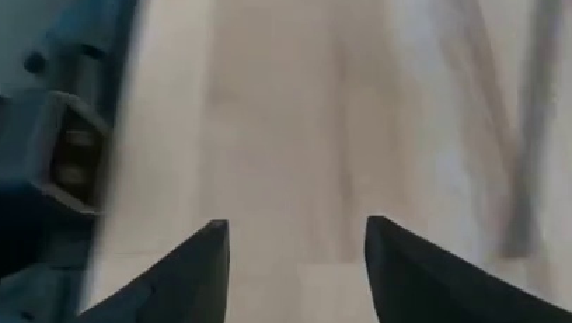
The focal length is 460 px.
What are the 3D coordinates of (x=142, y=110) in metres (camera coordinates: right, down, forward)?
(-0.071, -0.025, 0.221)

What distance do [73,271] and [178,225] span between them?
49 mm

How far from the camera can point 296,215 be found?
0.619 feet

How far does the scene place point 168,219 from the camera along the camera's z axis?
0.194 m

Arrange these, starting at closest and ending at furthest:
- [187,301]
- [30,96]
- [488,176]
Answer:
[187,301]
[30,96]
[488,176]

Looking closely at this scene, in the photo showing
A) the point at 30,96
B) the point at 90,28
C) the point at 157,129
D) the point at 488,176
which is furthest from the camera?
the point at 90,28

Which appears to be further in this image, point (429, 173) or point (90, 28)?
point (90, 28)

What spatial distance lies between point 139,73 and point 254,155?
8.0 centimetres

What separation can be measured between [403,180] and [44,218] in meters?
0.145

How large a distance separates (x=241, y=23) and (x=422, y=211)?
0.131m

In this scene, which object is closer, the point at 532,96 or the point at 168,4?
the point at 532,96

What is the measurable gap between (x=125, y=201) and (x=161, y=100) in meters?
0.054

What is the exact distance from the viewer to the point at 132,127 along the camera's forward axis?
0.217 meters

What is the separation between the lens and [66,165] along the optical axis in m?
0.174

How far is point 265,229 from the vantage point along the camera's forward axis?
187mm

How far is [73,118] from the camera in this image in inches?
7.10

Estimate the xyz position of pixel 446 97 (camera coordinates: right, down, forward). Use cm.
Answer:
(6.9, -2.8, 20.5)

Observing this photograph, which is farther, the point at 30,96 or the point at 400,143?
the point at 400,143

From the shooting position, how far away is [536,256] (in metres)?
0.172

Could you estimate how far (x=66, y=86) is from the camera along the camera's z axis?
0.197 metres

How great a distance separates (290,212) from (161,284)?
0.121 meters

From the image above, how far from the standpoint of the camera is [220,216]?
0.192 meters

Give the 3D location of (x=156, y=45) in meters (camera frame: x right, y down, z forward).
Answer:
(-0.069, -0.062, 0.238)
